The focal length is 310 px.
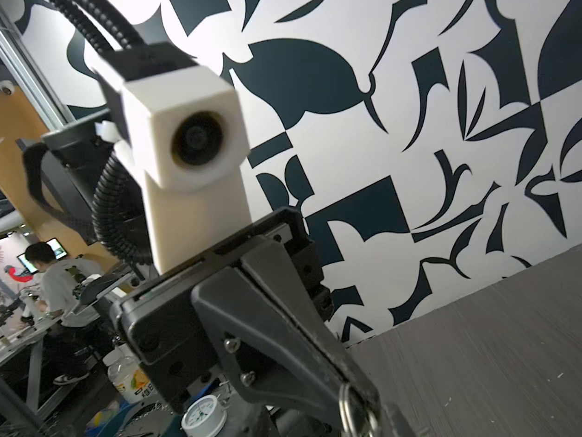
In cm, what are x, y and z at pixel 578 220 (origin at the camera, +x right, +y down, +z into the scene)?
(66.0, 0.5, 64.5)

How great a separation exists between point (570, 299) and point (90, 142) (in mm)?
704

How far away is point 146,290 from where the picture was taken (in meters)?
0.145

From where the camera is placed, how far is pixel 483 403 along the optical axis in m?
0.423

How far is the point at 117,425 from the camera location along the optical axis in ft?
2.591

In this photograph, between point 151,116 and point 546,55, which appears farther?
point 546,55

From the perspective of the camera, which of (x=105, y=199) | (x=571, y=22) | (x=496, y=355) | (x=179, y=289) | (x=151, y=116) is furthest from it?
(x=571, y=22)

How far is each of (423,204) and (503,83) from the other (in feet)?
0.884

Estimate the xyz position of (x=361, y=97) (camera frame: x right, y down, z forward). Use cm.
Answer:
(14.5, -22.4, 62.6)

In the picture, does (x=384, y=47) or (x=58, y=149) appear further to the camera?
(x=384, y=47)

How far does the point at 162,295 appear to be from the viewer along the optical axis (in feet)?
0.440

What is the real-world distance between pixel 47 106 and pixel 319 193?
532 mm

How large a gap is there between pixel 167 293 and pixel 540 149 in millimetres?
780

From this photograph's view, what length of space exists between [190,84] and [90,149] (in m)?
0.107

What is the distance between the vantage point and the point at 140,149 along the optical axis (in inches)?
4.22

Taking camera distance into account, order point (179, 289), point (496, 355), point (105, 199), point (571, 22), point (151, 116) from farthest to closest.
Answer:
point (571, 22), point (496, 355), point (105, 199), point (179, 289), point (151, 116)

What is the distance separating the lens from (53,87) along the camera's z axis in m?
0.662

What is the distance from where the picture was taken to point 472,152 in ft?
2.081

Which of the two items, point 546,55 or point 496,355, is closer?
point 496,355

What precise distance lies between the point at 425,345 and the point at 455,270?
0.704 feet

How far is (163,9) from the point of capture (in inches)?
24.29

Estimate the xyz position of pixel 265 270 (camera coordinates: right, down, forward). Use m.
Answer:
(-0.010, 0.022, 0.138)

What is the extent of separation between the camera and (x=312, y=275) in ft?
0.594
